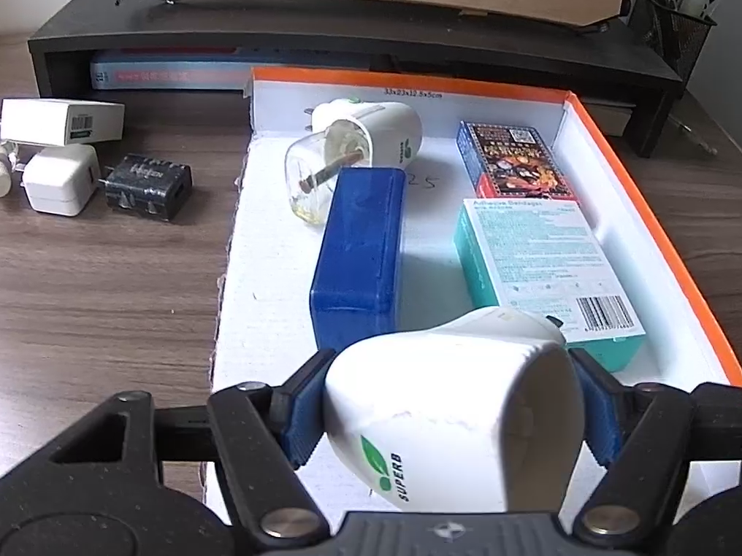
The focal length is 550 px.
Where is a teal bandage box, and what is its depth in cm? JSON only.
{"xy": [548, 271], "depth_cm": 26.1}
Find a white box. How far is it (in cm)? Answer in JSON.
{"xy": [63, 121], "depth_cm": 25.2}
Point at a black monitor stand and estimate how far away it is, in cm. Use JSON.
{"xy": [354, 44], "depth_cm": 33.2}
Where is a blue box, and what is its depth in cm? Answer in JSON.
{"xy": [358, 249], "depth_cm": 21.1}
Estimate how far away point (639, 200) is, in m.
0.30
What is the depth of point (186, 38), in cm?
30.4
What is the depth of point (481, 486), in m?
0.10
